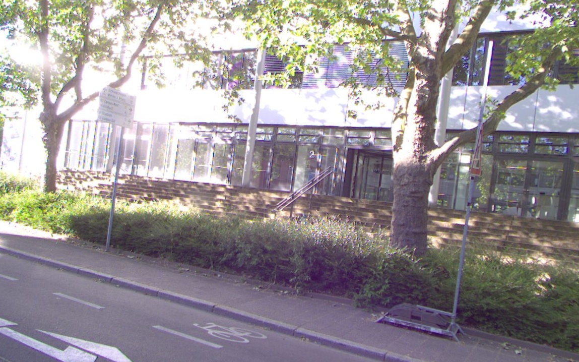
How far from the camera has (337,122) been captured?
2300 cm

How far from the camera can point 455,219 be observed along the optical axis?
15.6m

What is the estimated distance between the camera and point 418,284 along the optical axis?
26.3ft

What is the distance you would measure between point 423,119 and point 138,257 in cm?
648

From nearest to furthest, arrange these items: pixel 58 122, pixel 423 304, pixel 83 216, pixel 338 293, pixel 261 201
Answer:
pixel 423 304
pixel 338 293
pixel 83 216
pixel 58 122
pixel 261 201

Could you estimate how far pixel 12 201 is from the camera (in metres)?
13.3

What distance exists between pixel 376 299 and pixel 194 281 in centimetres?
324

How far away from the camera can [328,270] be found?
8836 mm

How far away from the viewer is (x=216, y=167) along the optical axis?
30.4 meters

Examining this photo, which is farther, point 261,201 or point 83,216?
point 261,201

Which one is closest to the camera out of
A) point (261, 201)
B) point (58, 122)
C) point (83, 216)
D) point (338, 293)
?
point (338, 293)

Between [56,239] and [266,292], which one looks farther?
[56,239]

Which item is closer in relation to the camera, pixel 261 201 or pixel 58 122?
pixel 58 122

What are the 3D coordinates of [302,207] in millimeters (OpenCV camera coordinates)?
(458, 940, 17757)

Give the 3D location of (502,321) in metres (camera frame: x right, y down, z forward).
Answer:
(3.11, 1.99, 7.42)

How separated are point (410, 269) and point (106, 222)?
7387 millimetres

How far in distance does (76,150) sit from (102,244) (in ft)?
77.7

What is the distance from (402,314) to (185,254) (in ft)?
16.1

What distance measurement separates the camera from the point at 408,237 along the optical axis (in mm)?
8727

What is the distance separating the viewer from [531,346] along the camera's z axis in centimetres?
711

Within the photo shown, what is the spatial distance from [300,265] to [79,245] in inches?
231

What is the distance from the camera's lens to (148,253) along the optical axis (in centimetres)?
1074

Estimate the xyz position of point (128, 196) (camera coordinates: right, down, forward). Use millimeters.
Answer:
(-6792, 652, 20530)
